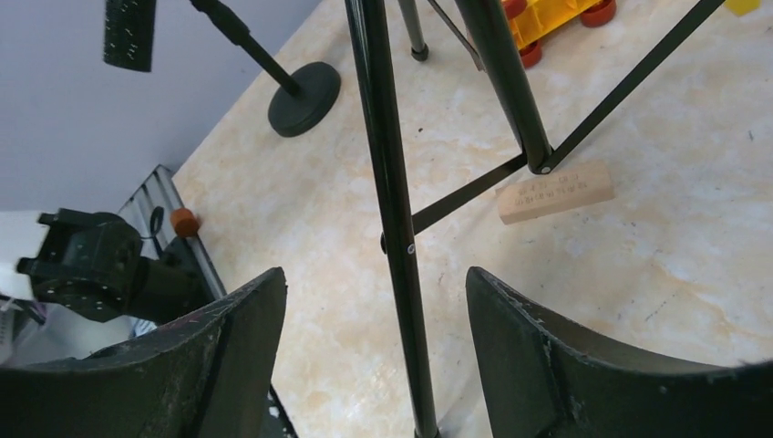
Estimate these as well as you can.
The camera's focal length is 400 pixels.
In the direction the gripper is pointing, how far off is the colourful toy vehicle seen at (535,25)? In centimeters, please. 26 centimeters
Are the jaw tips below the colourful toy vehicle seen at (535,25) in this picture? yes
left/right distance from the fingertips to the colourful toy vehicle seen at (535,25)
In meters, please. 0.13 meters right
